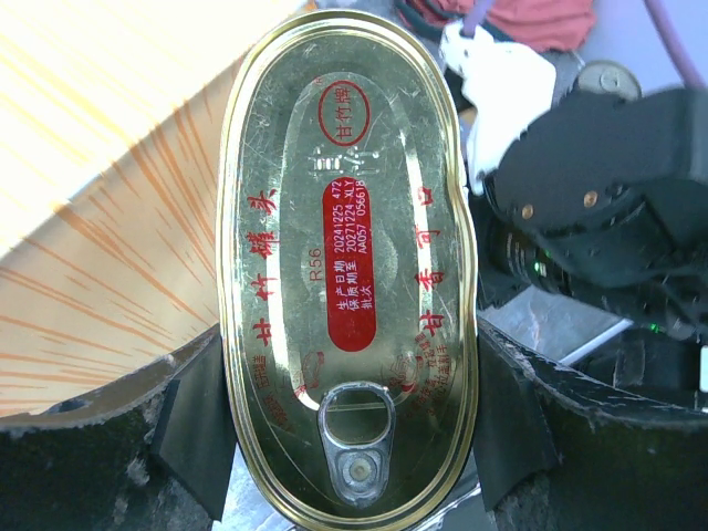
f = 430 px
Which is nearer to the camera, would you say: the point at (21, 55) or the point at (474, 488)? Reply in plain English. The point at (21, 55).
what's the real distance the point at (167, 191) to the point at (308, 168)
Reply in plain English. ~129 millimeters
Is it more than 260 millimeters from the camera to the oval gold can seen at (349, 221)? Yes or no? No.
